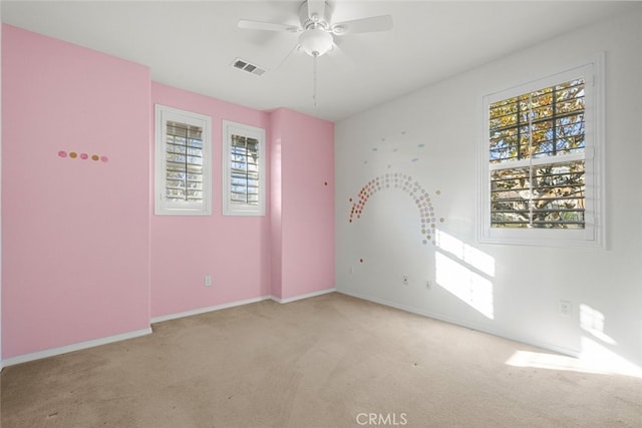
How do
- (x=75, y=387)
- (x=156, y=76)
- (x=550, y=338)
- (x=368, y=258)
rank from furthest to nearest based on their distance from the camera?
(x=368, y=258) > (x=156, y=76) > (x=550, y=338) > (x=75, y=387)

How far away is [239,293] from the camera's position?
3961 millimetres

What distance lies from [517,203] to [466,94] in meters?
1.24

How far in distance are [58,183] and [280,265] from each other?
2473mm

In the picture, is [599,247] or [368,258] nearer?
[599,247]

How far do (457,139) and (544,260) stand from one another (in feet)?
4.64

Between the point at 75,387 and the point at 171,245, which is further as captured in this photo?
the point at 171,245

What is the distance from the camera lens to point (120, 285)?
9.27 feet

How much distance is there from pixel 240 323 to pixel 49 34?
3.12m

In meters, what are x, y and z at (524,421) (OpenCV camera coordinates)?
(1.15, 1.17, 1.68)

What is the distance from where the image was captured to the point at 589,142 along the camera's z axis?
2.36m

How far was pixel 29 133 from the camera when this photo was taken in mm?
2420

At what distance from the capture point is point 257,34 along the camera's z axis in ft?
8.07

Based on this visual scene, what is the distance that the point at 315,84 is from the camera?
335 cm

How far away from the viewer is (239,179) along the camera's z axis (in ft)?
13.1

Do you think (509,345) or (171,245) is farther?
(171,245)

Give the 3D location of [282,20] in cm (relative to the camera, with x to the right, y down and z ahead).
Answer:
(-30, -150, 230)

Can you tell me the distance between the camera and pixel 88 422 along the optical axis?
66.9 inches

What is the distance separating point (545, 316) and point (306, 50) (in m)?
2.97

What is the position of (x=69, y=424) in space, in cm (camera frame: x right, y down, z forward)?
(-142, 119, 168)

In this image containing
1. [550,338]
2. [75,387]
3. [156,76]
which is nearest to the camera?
[75,387]

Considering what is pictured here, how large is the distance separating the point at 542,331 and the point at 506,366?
0.61 m

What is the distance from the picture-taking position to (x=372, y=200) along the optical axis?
162 inches
